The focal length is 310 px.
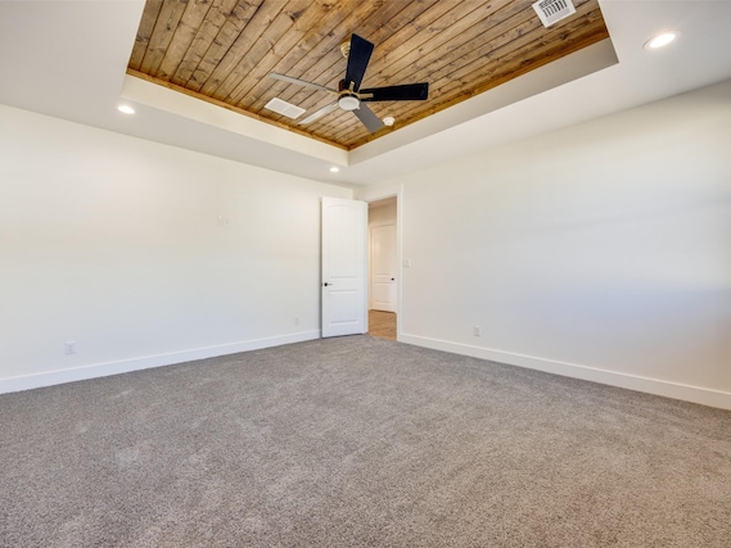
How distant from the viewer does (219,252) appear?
3.98 m

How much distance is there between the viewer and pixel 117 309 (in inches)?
127

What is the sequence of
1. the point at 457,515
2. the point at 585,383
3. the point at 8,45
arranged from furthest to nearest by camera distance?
the point at 585,383
the point at 8,45
the point at 457,515

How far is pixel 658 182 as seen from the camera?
280 centimetres

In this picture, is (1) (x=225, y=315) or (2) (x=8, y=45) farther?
(1) (x=225, y=315)

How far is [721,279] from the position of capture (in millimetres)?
2569

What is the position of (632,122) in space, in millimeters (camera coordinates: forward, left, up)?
(2916, -2401, 1368)

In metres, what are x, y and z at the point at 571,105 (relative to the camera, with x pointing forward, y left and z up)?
(2.86, -1.83, 1.50)

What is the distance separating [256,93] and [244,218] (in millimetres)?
1658

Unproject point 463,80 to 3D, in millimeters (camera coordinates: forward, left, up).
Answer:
(2958, -903, 1812)

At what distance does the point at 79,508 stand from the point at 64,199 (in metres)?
2.89

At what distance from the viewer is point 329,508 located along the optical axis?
142cm

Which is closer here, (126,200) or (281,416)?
(281,416)

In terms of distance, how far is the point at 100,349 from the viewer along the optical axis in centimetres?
311

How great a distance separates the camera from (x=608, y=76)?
2.45 m

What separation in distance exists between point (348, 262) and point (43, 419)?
12.9 ft

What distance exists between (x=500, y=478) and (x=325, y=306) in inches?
144

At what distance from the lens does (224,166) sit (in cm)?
401

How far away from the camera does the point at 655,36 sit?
2.05m

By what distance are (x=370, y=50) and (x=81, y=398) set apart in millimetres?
3534

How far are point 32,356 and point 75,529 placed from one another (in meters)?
2.43

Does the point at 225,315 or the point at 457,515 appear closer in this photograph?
the point at 457,515

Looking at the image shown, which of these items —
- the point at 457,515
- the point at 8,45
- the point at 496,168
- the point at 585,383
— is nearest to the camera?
the point at 457,515
